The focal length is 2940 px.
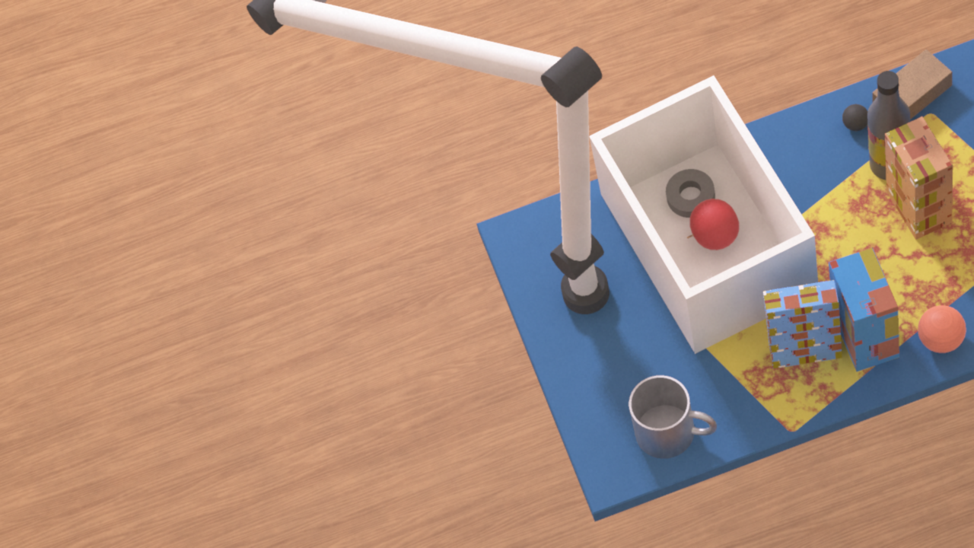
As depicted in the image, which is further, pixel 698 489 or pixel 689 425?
pixel 698 489

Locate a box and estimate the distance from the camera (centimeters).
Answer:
[919,177], 407.8 centimeters

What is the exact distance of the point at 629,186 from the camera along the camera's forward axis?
170.07 inches

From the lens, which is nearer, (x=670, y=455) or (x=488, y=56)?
(x=488, y=56)

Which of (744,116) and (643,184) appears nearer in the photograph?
(643,184)

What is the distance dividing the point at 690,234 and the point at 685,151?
0.129m

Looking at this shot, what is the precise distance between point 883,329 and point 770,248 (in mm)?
265

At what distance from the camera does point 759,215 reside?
427.3 centimetres

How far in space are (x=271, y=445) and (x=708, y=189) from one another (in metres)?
1.195

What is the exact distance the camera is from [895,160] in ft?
13.548

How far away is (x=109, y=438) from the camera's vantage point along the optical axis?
5202 millimetres

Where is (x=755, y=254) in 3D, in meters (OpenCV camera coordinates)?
(0.388, -0.028, 4.244)

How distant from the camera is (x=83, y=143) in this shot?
18.046 ft

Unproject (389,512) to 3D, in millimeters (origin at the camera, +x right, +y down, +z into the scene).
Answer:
(-167, 411, 5062)

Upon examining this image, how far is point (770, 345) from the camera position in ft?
13.424

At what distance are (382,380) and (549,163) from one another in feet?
1.692

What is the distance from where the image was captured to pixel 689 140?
168.94 inches

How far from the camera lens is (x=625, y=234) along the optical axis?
4.279 metres
